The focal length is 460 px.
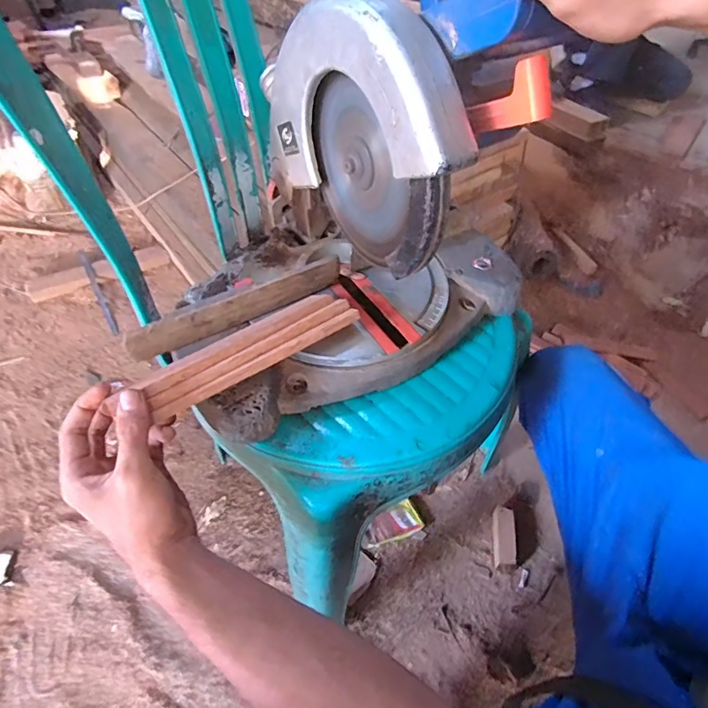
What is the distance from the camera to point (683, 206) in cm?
166.5

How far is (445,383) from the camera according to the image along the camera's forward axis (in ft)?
1.59

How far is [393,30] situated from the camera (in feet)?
0.89

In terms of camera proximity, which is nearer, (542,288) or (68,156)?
(68,156)

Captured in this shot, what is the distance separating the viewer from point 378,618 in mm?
755

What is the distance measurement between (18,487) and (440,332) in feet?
3.15

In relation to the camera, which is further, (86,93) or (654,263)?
(86,93)

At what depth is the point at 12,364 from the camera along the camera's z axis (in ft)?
3.88

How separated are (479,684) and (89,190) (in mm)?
815

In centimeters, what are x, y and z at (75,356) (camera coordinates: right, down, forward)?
(-71.1, 0.3, 119.7)

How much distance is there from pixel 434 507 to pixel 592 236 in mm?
1173

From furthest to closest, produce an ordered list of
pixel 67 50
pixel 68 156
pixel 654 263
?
pixel 67 50
pixel 654 263
pixel 68 156

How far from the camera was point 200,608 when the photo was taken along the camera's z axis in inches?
13.05

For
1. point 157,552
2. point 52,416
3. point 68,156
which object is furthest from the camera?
point 52,416

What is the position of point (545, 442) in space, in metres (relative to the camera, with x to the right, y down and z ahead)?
(0.255, 0.117, 0.602)

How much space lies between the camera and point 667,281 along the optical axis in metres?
1.41

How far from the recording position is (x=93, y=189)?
1.304 feet

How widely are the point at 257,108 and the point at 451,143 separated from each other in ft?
1.12

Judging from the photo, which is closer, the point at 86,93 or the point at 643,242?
the point at 643,242

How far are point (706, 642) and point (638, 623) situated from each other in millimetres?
65

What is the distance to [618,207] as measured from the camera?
167.0 cm

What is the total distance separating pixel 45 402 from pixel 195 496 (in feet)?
1.65

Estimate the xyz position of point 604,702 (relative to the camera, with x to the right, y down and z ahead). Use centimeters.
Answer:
(22.3, 30.9, 41.1)
